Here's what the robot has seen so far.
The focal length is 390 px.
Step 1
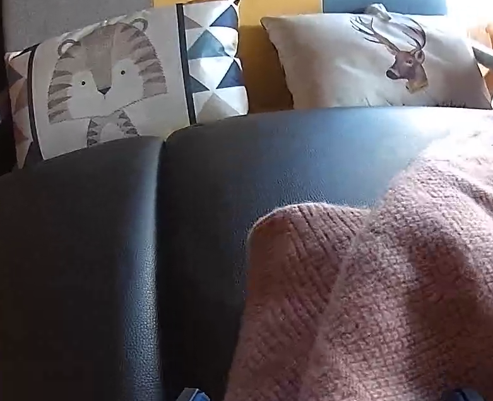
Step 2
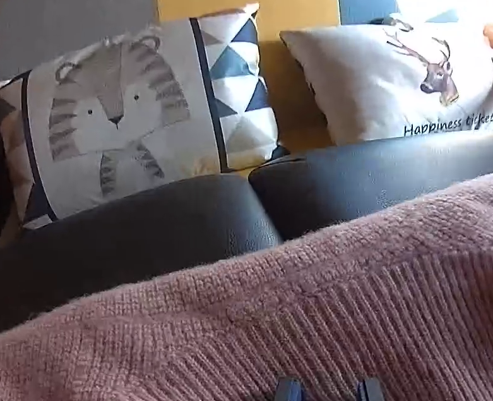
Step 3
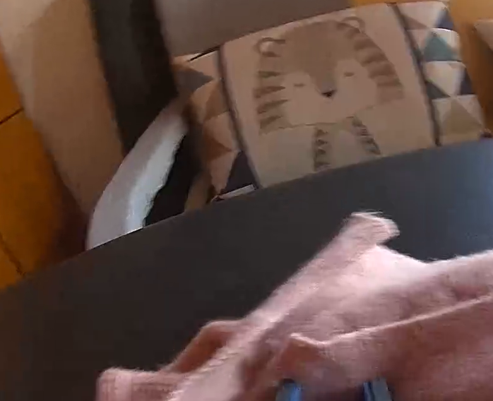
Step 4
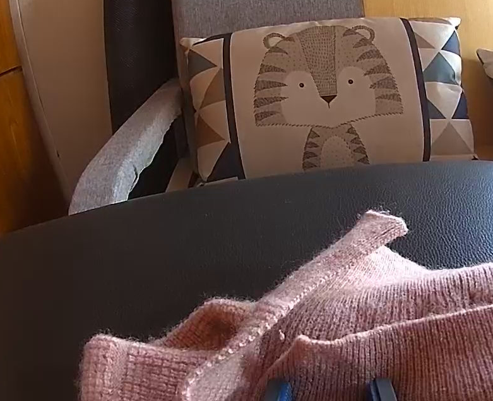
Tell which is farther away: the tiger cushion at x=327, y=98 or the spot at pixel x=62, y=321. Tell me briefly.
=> The tiger cushion at x=327, y=98, it's more distant.
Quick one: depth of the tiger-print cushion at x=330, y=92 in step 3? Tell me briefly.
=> Close to 626 mm.
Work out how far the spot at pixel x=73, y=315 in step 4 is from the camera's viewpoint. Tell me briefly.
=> It's 210 mm away.
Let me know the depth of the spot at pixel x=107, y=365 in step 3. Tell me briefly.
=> Its depth is about 204 mm.
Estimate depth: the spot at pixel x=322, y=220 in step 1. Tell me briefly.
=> The camera is 156 mm from the spot at pixel x=322, y=220 in step 1.
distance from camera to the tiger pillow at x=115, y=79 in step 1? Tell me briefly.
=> 719 mm, roughly.
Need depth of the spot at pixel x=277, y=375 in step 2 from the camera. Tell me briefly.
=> Around 115 mm.
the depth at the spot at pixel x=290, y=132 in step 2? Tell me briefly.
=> About 789 mm.
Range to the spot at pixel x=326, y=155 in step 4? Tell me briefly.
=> Its depth is about 637 mm.
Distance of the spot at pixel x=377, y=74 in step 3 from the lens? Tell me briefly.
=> It's about 610 mm away.
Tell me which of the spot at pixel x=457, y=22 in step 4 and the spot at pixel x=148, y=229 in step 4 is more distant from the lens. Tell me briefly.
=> The spot at pixel x=457, y=22 in step 4 lies farther out.
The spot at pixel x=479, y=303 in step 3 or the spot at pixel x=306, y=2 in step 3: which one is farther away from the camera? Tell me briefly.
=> I'd go with the spot at pixel x=306, y=2 in step 3.
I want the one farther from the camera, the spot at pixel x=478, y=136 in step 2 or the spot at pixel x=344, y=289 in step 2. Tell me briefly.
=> the spot at pixel x=478, y=136 in step 2
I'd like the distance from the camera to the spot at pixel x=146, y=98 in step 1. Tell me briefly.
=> Estimated at 732 mm.
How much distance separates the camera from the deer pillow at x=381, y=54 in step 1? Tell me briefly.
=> Approximately 752 mm.
